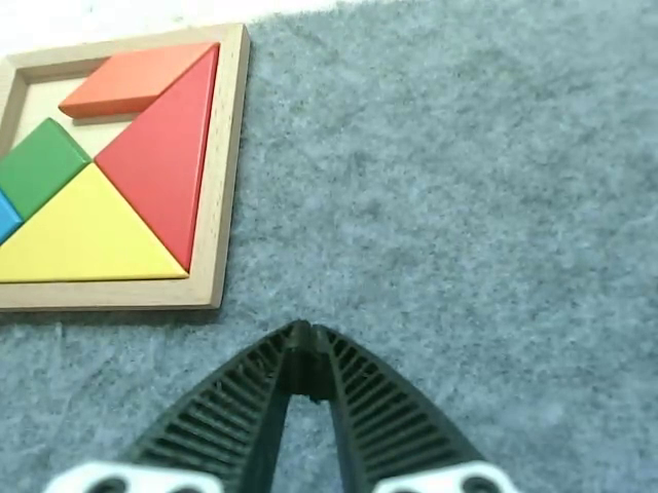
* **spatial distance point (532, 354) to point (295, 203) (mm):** 95
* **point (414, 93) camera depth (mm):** 177
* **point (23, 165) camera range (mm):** 191
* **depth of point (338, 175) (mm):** 173
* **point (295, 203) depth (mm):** 172
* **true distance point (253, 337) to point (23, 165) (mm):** 124
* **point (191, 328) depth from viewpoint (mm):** 166
